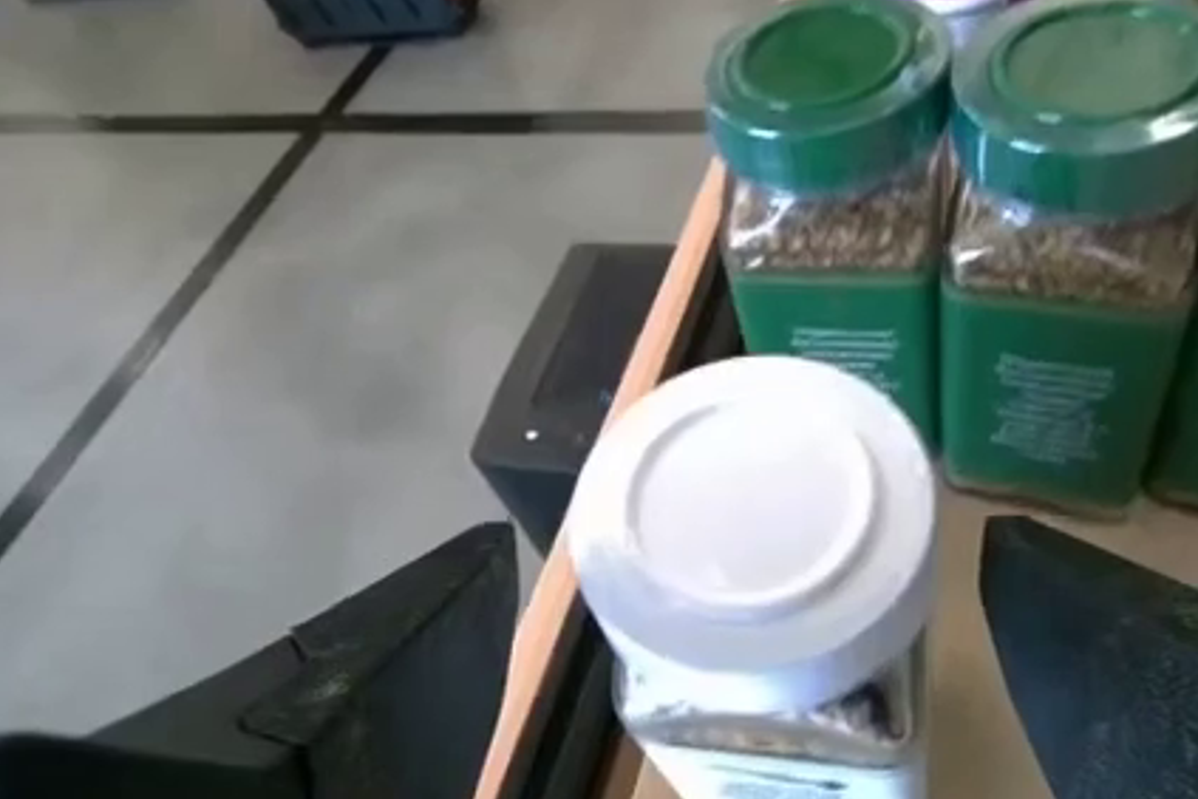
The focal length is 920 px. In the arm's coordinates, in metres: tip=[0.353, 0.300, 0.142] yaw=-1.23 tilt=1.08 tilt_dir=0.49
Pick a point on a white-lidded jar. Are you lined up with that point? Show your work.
White-lidded jar: at (757, 602)
Going straight down, the gripper lands at: (755, 559)
Gap right in the image ≈ 0.001 m
Gap up in the image ≈ -0.010 m
Image right, in the arm's axes = (cos(yaw), sin(yaw)) = (cos(-1.23), sin(-1.23)) = (0.334, -0.942)
Image up, in the arm's axes = (-sin(yaw), cos(yaw)) = (0.942, 0.334)
Move = gap right × image right + gap up × image up = 0.001 × (0.334, -0.942) + (-0.010) × (0.942, 0.334) = (-0.009, -0.004) m
Target = tip + move = (0.353, 0.300) + (-0.009, -0.004) = (0.344, 0.296) m
Length of the move = √((-0.009)² + (-0.004)²) = 0.010 m
Lined up (within 0.02 m)? 0.010 < 0.02, so yes
